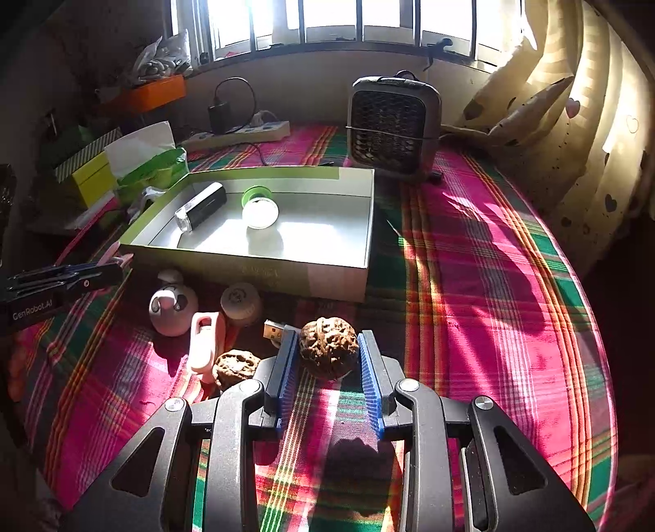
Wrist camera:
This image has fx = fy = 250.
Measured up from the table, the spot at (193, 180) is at 3 cm.
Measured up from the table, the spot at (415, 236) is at 0 cm.
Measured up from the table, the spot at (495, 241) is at 0 cm.
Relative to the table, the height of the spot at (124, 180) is 5 cm.
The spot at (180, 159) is 4 cm above the table.
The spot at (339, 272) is 3 cm above the table.
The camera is 15 cm above the table.
